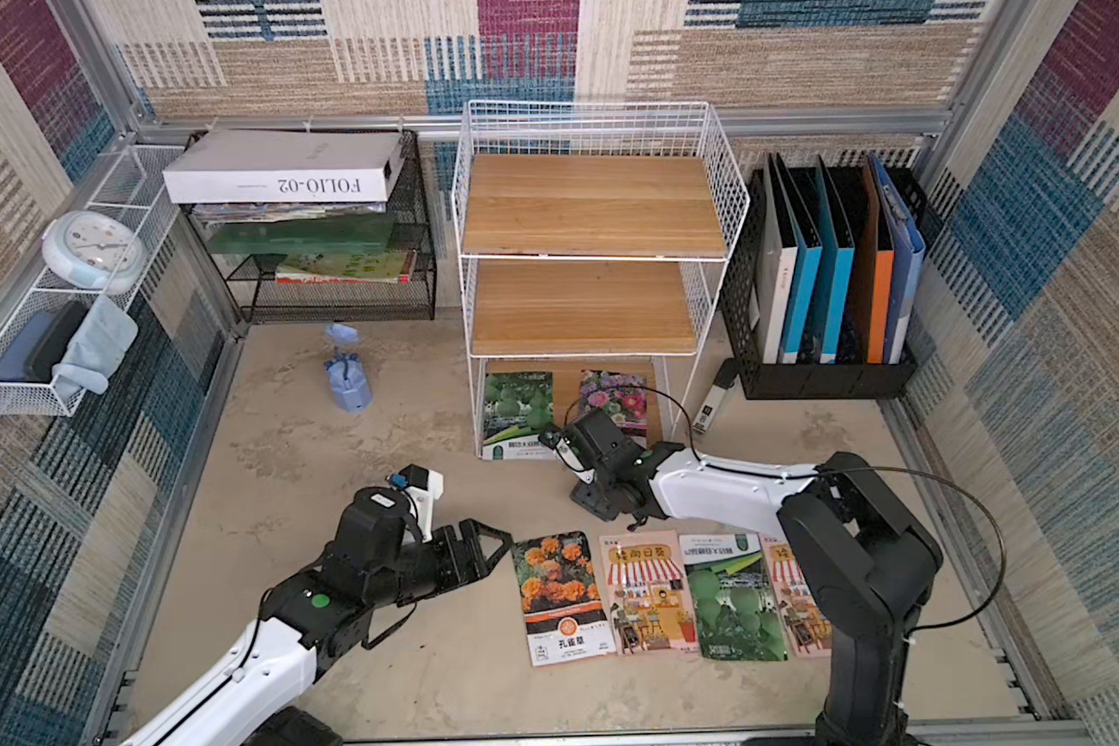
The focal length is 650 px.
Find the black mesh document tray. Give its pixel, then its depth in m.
(257, 300), 1.143 m
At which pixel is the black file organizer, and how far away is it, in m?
(819, 268), 0.903 m
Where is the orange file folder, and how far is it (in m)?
(880, 317), 0.988 m
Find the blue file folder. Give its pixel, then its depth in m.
(906, 246), 0.881 m
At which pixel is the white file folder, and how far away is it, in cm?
(780, 254), 88.4 cm
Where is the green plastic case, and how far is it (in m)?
(366, 236), 1.016 m
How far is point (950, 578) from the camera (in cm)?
91.0
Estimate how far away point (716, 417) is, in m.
1.052
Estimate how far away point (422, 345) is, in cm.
118.4
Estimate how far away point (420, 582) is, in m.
0.690
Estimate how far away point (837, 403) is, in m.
1.088
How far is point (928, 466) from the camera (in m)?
1.068
